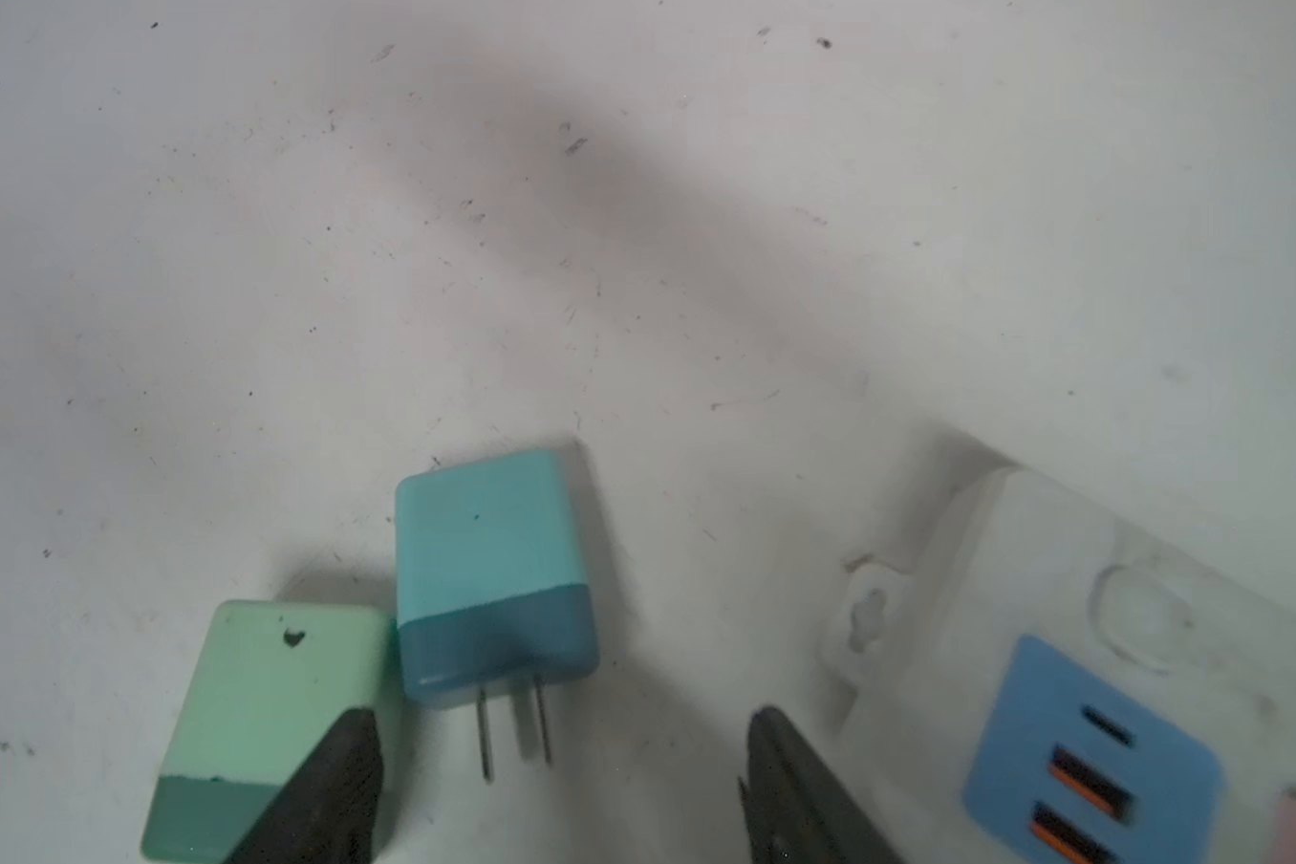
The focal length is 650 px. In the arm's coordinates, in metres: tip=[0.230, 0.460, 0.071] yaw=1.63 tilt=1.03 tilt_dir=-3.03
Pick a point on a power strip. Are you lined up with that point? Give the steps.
Power strip: pixel (1087, 781)
Spot straight below the gripper: (579, 760)
Error right in the image ~ 0.090 m
Error up in the image ~ -0.005 m
Image right, in the arm's axes = (cos(yaw), sin(yaw)) = (cos(1.63), sin(1.63)) = (-0.059, 0.998)
Image up, in the arm's axes = (-sin(yaw), cos(yaw)) = (-0.998, -0.059)
Move = error right * image right + error up * image up = 0.090 * (-0.059, 0.998) + (-0.005) * (-0.998, -0.059) = (0.000, 0.090) m
New position = tip + move = (0.230, 0.460) + (0.000, 0.090) = (0.230, 0.550) m
Length of the move = sqrt(0.000**2 + 0.090**2) = 0.090 m
Lined up (within 0.02 m)? 0.090 >= 0.02, so no
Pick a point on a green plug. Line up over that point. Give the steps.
Green plug: pixel (262, 702)
Spot straight below the gripper: (579, 760)
Error right in the image ~ -0.061 m
Error up in the image ~ 0.009 m
Image right, in the arm's axes = (cos(yaw), sin(yaw)) = (cos(1.63), sin(1.63)) = (-0.059, 0.998)
Image up, in the arm's axes = (-sin(yaw), cos(yaw)) = (-0.998, -0.059)
Move = error right * image right + error up * image up = -0.061 * (-0.059, 0.998) + 0.009 * (-0.998, -0.059) = (-0.005, -0.061) m
New position = tip + move = (0.230, 0.460) + (-0.005, -0.061) = (0.225, 0.399) m
Length of the move = sqrt((-0.005)**2 + (-0.061)**2) = 0.061 m
Already lined up (within 0.02 m)? 0.061 >= 0.02, so no
